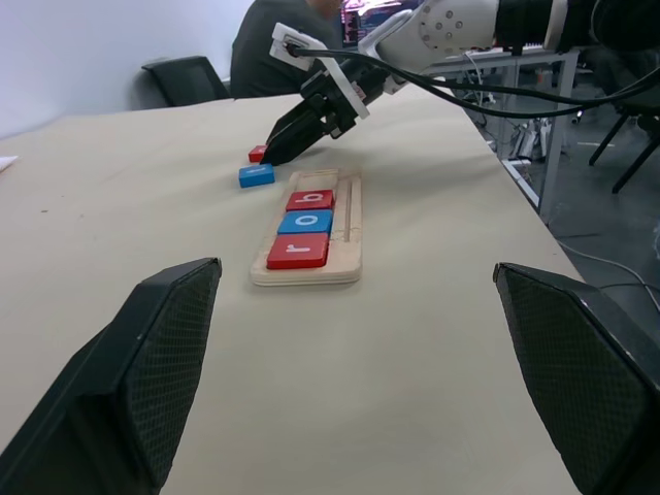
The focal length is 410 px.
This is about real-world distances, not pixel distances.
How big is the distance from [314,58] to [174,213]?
18.8 centimetres

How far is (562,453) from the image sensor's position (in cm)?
7.5

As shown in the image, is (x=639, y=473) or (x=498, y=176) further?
(x=498, y=176)

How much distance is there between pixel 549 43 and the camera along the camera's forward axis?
31.5 cm

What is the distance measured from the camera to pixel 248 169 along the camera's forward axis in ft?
1.236

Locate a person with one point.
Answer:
(269, 51)

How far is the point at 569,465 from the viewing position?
0.237ft

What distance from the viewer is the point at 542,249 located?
24.0cm

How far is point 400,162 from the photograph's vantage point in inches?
15.25

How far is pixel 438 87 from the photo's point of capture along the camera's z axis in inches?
13.93

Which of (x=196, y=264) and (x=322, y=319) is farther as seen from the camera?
(x=322, y=319)

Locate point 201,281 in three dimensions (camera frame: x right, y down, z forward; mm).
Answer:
(-28, 7, 90)

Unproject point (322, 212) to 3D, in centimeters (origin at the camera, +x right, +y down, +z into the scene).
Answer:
(-0.5, -2.6, 28.3)

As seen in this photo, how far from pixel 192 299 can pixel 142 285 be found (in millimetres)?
10

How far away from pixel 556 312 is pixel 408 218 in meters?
0.220

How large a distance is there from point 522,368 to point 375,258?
0.537ft

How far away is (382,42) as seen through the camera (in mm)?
354

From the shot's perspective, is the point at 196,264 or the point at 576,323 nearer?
the point at 576,323
